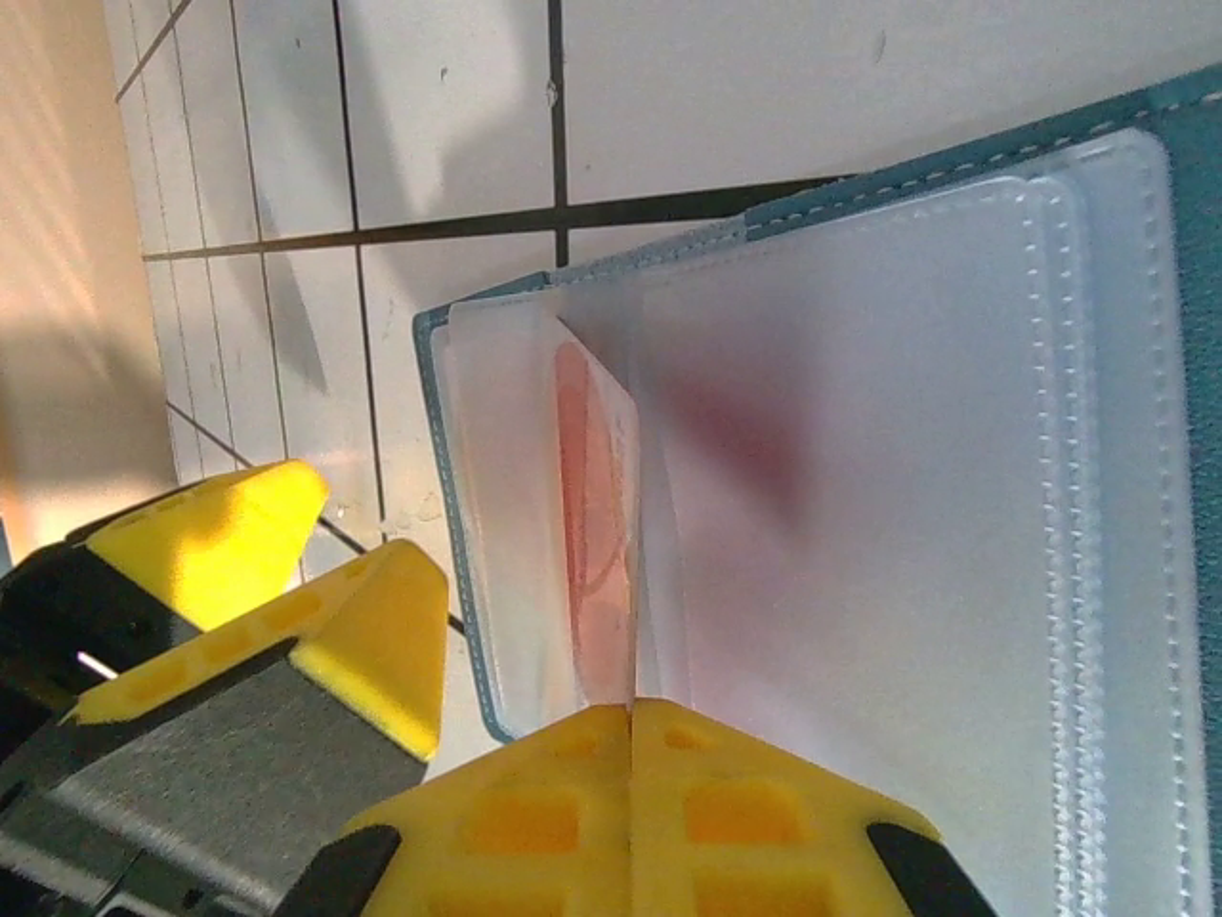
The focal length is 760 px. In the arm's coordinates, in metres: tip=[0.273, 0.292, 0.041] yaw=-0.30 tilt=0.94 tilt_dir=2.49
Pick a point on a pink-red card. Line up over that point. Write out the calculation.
Pink-red card: at (596, 516)
Where the gripper would land: (781, 677)
Offset right in the image ~ -0.032 m
Offset up in the image ~ 0.019 m
Image right, in the arm's axes = (cos(yaw), sin(yaw)) = (cos(-0.30), sin(-0.30)) = (0.955, -0.296)
Image up, in the arm's axes = (-sin(yaw), cos(yaw)) = (0.296, 0.955)
Move = offset right * image right + offset up * image up = -0.032 * (0.955, -0.296) + 0.019 * (0.296, 0.955) = (-0.025, 0.028) m
New position = tip + move = (0.273, 0.292) + (-0.025, 0.028) = (0.248, 0.320) m
Length of the move = sqrt((-0.025)**2 + 0.028**2) = 0.038 m
Lined up before moving (within 0.02 m)? 0.038 >= 0.02, so no
